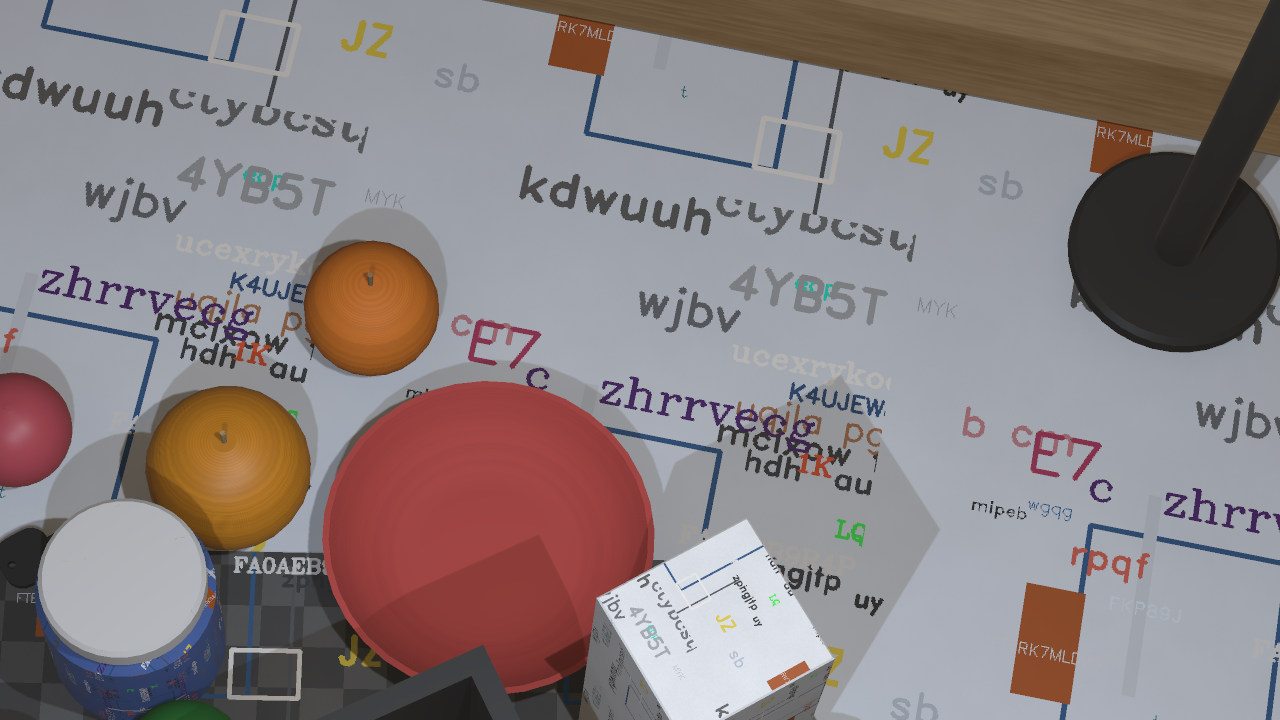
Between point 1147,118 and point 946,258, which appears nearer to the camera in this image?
point 946,258

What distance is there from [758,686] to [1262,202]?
0.45 metres

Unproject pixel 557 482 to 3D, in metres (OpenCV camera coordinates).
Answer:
(-0.039, 0.058, 1.589)

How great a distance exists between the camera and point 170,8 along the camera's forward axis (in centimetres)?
168.1

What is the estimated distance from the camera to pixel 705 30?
8.032 ft

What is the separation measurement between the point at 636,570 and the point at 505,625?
0.07 m

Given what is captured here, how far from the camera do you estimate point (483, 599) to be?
1568 millimetres

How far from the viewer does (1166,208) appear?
1656 millimetres

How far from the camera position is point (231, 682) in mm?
1550

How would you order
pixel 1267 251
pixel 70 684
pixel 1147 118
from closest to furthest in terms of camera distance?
pixel 70 684
pixel 1267 251
pixel 1147 118

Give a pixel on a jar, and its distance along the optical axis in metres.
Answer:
(130, 608), 1.456 metres

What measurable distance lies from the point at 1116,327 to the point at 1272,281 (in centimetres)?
8.1

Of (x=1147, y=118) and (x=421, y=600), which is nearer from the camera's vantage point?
(x=421, y=600)

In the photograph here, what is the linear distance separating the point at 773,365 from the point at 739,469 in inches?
2.24

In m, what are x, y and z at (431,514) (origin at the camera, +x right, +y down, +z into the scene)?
(-0.098, 0.073, 1.582)

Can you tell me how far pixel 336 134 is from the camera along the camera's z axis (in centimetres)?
166.0

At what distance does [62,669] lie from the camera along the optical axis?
1499 millimetres

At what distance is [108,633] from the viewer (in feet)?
4.76
